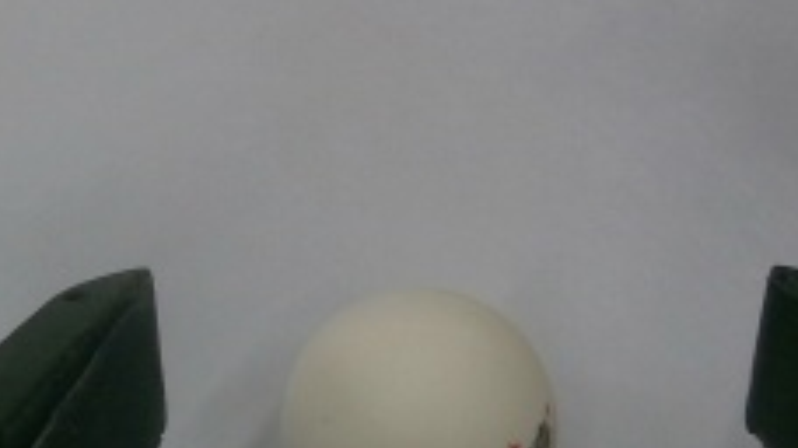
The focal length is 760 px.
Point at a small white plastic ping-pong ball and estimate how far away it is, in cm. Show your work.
Location: (418, 425)
Opposite edges: (285, 428), (551, 428)
Size in the image = 551 - 285 = 266 px
True size: about 3.6 cm
Depth = focal length * true size / size in the image = 760 * 3.6 / 266 = 10.3 cm
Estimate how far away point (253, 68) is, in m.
0.196
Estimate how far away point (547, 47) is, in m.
0.212
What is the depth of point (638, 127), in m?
0.193
